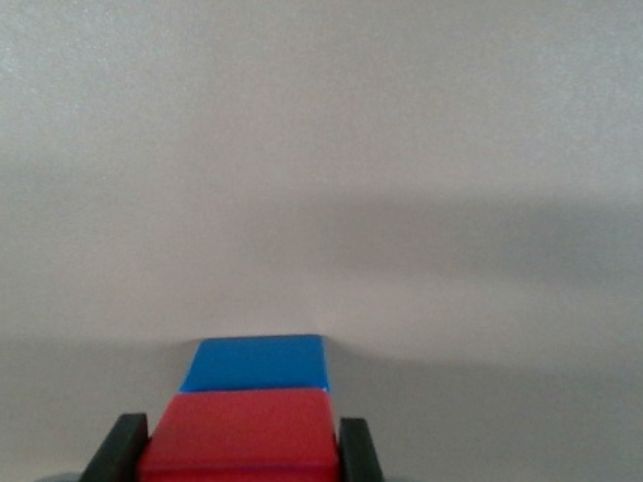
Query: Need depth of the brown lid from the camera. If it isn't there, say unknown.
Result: unknown
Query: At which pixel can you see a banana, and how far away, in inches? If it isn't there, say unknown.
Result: unknown
Query: Locate the blue block with one point. If it isn't there, say unknown.
Result: (256, 365)
